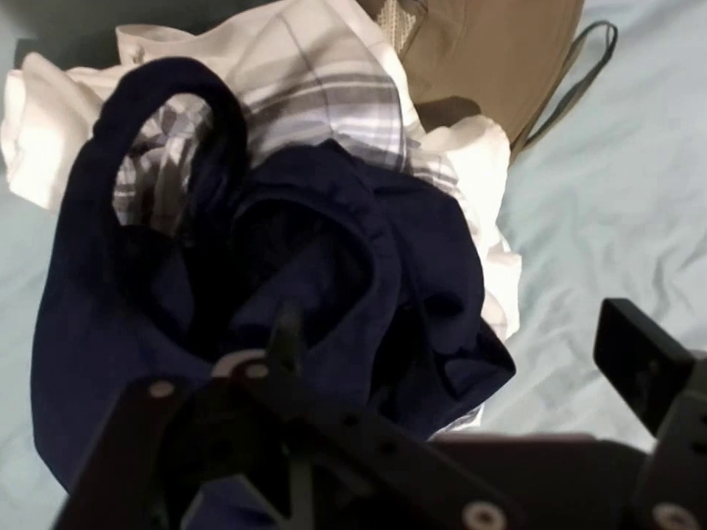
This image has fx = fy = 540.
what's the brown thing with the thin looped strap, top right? It looks like a brown fabric hat with a mesh patch, though it's only partly in view.
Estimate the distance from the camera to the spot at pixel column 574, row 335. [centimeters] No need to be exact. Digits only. 52
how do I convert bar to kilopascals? Multiply by 100, since 1 bar is 100 kPa.
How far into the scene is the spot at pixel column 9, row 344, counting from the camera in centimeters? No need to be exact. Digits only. 46
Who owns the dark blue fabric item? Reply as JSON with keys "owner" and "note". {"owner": null, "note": "can't tell who owns it from the photo"}
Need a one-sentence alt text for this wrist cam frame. A black gripper over a crumpled pile of navy and white plaid fabric, with a brown hat-like item behind it, on a pale blue sheet.
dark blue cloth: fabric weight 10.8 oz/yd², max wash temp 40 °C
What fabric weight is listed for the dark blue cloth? It's listed at 10.8 oz/yd².
